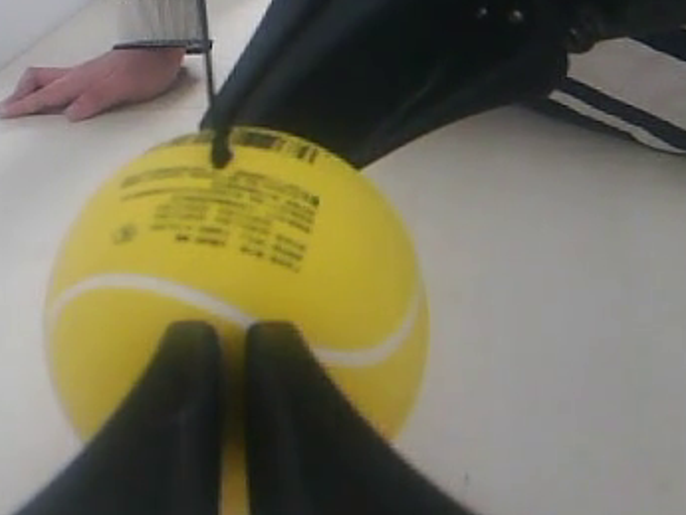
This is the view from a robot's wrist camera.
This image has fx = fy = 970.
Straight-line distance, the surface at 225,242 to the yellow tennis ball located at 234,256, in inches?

Roughly 0.1 inches.

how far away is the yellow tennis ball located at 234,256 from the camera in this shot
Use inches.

Roughly 5.1 inches.

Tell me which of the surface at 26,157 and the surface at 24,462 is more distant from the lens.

The surface at 26,157.

